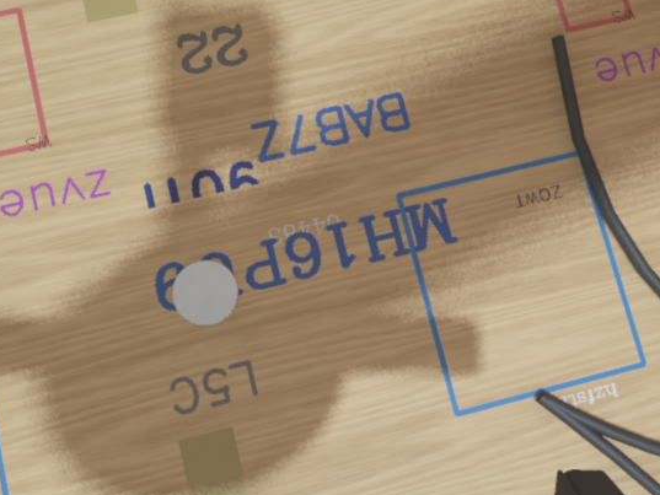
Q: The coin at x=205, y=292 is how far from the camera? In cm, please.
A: Around 22 centimetres
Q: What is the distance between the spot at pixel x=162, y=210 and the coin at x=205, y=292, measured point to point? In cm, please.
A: Around 3 centimetres
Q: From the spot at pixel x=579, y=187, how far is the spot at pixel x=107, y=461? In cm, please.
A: Around 18 centimetres
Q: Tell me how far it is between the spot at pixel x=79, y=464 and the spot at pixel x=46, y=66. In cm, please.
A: Around 13 centimetres
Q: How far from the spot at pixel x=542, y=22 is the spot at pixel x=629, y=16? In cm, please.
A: Around 3 centimetres
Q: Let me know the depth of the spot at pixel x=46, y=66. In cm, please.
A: Around 23 centimetres
